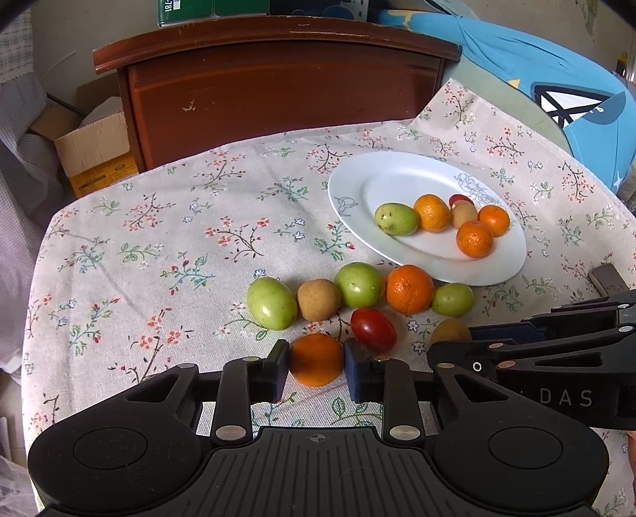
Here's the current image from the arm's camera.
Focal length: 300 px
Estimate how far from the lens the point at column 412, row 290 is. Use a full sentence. The point at column 412, row 290 has a depth from the camera of 180mm.
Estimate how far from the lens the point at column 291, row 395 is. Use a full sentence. The point at column 291, row 395 has a depth from the camera of 154mm.
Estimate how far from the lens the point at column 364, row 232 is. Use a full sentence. The point at column 364, row 232 has a depth from the camera of 227mm.
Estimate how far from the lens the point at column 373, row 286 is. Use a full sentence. The point at column 373, row 286 has a depth from the camera of 180mm.
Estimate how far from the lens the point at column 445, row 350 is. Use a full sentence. The point at column 445, row 350 has a depth from the camera of 149mm.
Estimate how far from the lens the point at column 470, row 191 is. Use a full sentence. The point at column 470, row 191 has a depth from the camera of 302mm.
